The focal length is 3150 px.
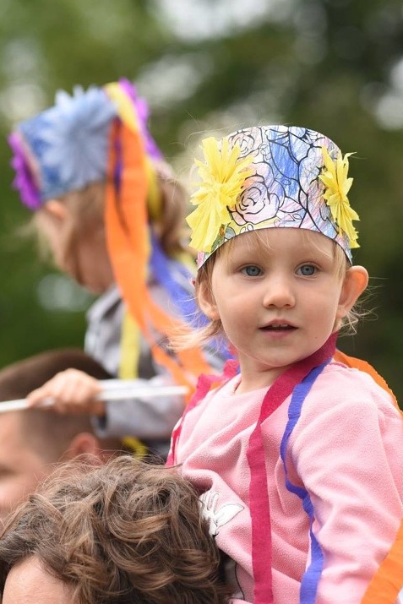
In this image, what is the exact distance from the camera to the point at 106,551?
5.16 m

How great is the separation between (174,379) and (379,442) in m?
2.43

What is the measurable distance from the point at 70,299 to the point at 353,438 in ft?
105

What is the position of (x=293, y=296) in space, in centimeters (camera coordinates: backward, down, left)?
(-521, -1, -15)

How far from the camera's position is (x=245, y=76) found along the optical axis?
4098 centimetres

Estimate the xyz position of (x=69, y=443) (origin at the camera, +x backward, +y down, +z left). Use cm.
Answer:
(-779, 35, 33)

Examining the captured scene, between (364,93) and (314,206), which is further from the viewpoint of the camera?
(364,93)

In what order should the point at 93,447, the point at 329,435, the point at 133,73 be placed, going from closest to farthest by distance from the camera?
the point at 329,435, the point at 93,447, the point at 133,73

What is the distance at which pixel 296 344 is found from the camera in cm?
527

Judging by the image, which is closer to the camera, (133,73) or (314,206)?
(314,206)

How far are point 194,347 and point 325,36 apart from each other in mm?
35459

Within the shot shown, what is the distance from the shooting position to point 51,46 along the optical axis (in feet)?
125

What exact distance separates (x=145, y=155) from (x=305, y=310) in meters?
3.30

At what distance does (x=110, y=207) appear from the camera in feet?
27.1

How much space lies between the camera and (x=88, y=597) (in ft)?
16.8

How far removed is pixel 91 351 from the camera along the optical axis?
28.4 feet

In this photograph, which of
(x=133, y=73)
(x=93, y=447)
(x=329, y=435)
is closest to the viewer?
(x=329, y=435)

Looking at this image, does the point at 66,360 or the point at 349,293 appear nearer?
the point at 349,293

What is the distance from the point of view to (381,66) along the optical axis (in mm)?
42498

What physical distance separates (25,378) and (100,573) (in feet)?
9.46

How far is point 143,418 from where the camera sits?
7500mm

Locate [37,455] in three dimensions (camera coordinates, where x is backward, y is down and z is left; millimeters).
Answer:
(-7673, 374, 399)

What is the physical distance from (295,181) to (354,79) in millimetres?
34863
